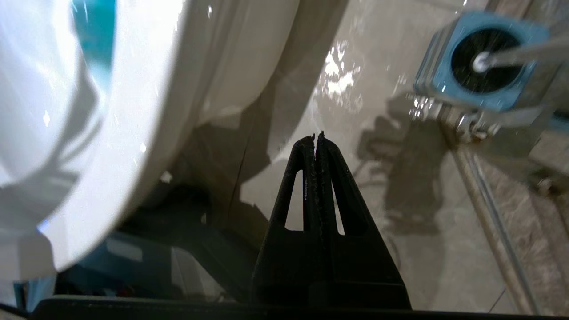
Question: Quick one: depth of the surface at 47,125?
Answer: 374 mm

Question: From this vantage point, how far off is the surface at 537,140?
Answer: 309 mm

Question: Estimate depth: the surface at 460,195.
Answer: 572 mm

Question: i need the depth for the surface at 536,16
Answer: 413 mm

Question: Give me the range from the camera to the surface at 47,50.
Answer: 372 mm

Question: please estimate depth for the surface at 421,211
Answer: 596 mm

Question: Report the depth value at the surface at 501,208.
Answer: 519 mm

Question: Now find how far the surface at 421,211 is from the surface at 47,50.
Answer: 688 mm

